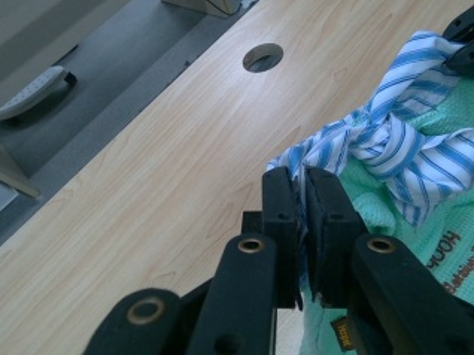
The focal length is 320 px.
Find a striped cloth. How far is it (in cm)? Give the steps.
Position in the image: (430, 167)
Opposite edges: (363, 106), (445, 199)
Size in pixels = √((445 - 363)² + (199 - 106)²) = 124 px
Physical size ≈ 4.6 cm
Depth = focal length · physical size / size in pixels = 320 · 4.6 / 124 = 11.9 cm
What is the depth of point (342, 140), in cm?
10.3
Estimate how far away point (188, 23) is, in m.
1.519
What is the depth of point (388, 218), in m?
0.135
